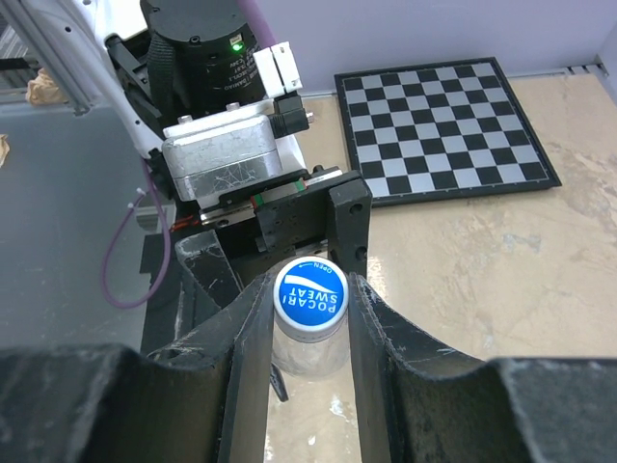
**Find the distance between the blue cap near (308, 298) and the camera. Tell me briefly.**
About 13.8 centimetres.

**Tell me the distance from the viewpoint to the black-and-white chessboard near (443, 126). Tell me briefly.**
64.7 centimetres or so.

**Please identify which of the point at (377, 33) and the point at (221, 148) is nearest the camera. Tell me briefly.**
The point at (221, 148) is closer.

